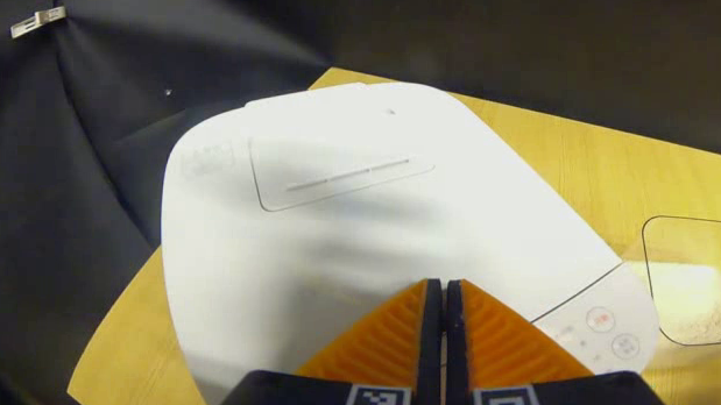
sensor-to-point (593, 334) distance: 14.1 centimeters
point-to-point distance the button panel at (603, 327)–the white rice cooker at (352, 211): 15.1 centimeters
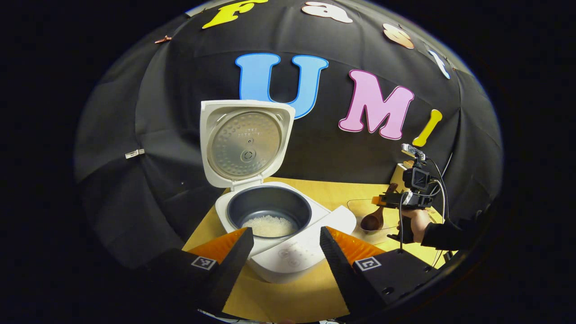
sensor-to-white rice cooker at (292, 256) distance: 16.3 centimeters
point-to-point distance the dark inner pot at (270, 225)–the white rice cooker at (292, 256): 22.1 centimeters
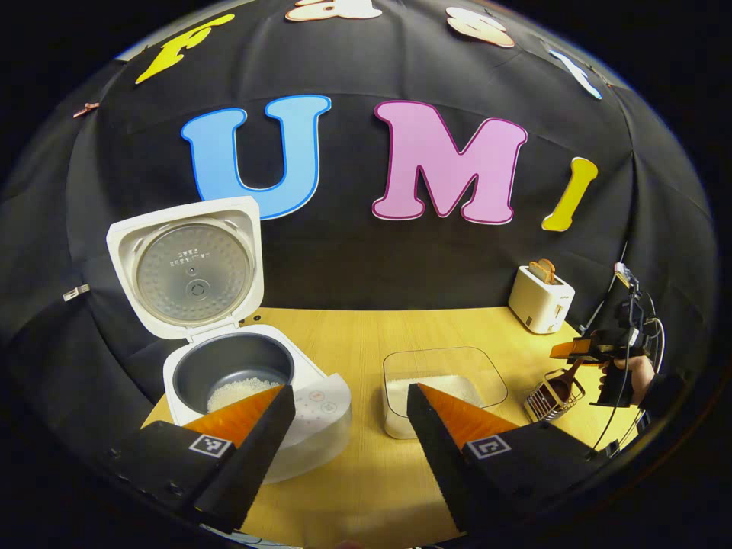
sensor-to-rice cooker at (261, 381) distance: 38.0 centimeters
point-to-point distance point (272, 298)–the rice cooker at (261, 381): 31.9 centimeters
